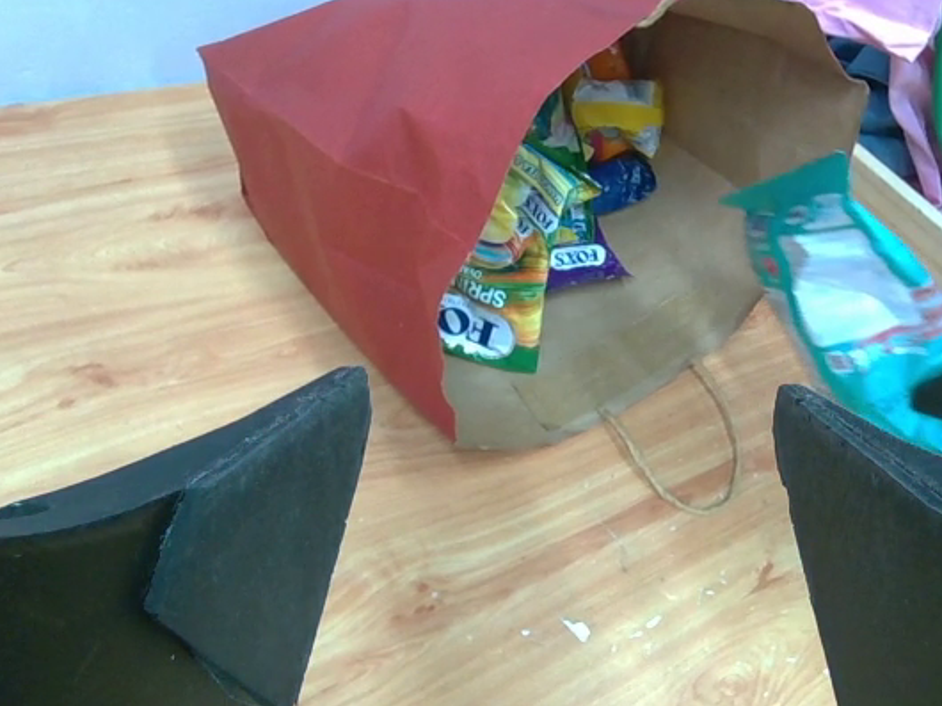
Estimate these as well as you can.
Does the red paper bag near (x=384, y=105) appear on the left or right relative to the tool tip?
Left.
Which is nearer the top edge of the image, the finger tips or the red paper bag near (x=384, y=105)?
The red paper bag near (x=384, y=105).
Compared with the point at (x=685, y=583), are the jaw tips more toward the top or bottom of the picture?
Top.
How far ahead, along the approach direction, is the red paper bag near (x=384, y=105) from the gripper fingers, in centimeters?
About 18 centimeters.
